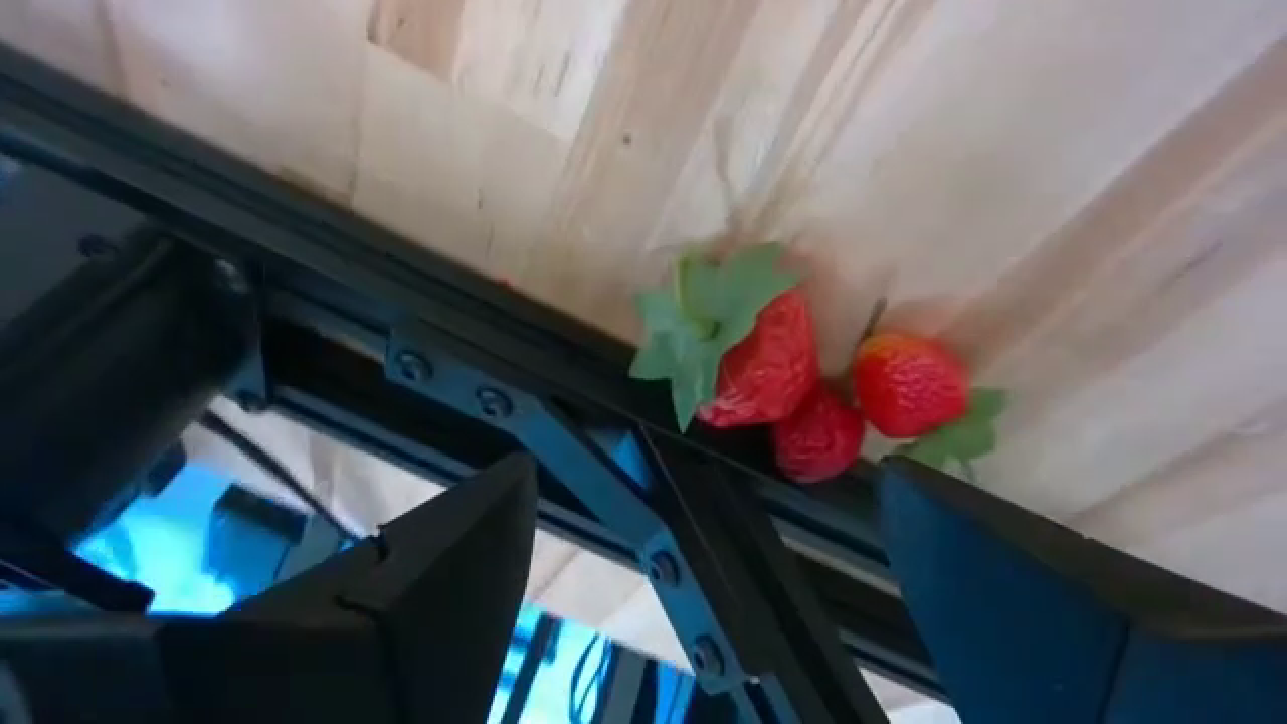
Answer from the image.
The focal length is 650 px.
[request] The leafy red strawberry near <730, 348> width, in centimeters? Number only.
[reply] 3.7
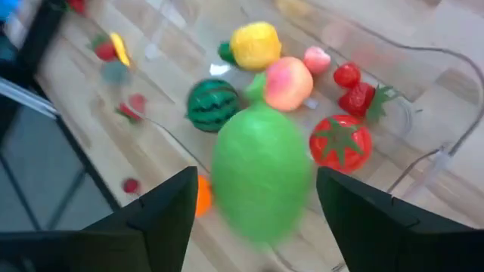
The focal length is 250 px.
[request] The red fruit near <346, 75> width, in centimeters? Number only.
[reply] 2.3
